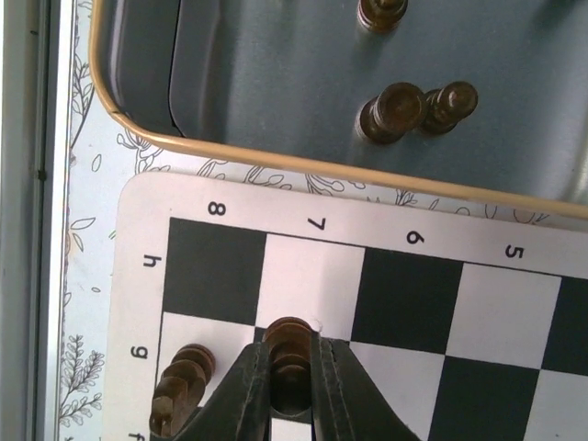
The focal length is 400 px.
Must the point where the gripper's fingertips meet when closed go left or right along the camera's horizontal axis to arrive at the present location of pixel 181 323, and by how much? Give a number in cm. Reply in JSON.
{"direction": "left", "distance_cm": 4.5}

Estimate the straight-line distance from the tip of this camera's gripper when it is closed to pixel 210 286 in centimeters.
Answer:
6.6

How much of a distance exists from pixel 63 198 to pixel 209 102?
0.069m

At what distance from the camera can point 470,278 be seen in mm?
148

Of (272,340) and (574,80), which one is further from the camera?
(574,80)

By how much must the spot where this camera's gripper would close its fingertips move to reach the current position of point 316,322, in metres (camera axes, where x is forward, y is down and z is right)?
(0.057, 0.004, 0.008)

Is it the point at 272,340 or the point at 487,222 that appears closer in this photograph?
the point at 272,340

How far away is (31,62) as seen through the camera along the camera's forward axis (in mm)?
151

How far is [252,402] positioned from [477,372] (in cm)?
11.9

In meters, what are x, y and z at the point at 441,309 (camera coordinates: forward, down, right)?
(0.149, 0.034, 0.056)

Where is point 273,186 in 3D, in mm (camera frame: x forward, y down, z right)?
(147, -13, -8)

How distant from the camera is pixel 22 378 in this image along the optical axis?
0.162m

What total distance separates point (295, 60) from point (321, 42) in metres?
0.011

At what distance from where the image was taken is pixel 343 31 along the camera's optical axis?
0.451 ft

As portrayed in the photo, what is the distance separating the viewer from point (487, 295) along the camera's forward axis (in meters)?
0.148

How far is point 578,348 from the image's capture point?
150mm

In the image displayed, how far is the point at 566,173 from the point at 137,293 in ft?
0.542

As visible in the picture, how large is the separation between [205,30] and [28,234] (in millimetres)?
106

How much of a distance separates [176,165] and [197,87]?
0.096 ft

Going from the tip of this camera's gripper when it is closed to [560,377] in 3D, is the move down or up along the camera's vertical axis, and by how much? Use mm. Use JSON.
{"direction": "down", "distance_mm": 26}

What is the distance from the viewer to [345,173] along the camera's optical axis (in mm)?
90

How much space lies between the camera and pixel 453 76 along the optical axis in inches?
5.44

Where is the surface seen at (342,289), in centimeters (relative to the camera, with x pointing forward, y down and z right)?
(15.0, 2.6, 1.8)

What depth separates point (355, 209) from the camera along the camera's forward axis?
14.6cm
